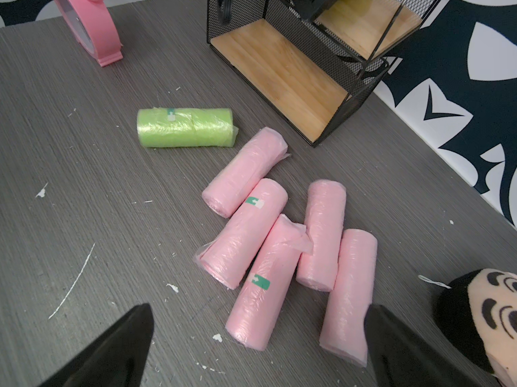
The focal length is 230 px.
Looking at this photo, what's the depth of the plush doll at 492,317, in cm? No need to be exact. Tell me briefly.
25 centimetres, roughly.

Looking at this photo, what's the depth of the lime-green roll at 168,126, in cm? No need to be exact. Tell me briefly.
32 centimetres, roughly.

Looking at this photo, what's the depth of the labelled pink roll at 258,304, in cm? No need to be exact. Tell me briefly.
24 centimetres, roughly.

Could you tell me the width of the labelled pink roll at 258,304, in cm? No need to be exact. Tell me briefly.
Something like 5 centimetres.

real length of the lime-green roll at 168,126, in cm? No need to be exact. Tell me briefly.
It measures roughly 13 centimetres.

